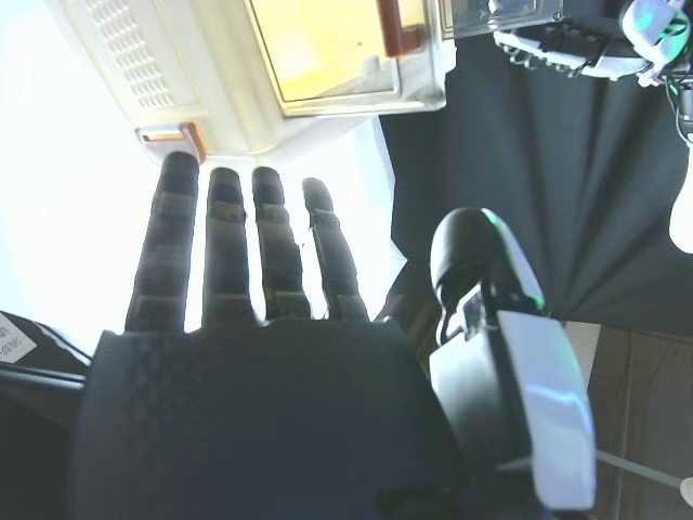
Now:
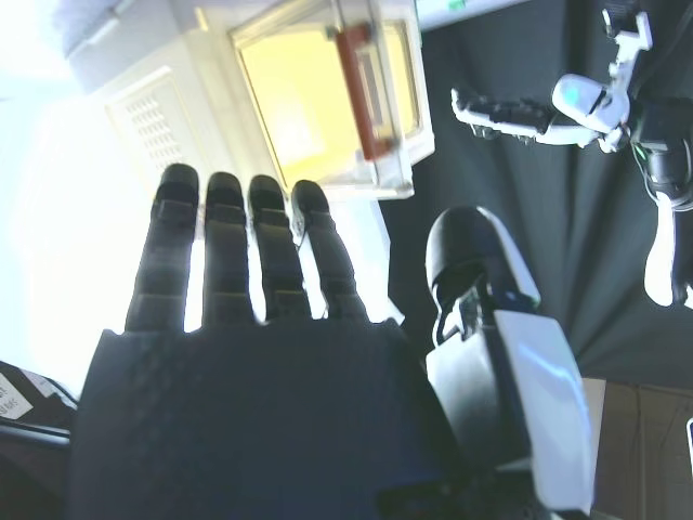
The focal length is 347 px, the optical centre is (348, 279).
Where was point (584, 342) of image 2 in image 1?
[589, 286]
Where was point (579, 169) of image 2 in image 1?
[606, 104]
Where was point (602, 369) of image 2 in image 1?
[603, 314]
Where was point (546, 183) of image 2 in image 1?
[568, 117]
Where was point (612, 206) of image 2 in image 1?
[636, 144]
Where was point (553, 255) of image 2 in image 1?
[567, 196]
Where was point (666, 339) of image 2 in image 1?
[673, 286]
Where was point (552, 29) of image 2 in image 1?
out of view
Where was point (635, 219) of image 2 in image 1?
[659, 159]
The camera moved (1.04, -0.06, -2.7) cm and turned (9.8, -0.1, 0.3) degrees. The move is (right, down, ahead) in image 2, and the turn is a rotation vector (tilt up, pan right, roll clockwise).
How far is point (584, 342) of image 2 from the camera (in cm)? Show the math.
In image 1: (589, 286)
Lens distortion: too large to triangulate
Depth ≈ 98.5 cm
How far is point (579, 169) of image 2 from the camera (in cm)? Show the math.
In image 1: (606, 104)
Lens distortion: too large to triangulate
Depth ≈ 75.7 cm
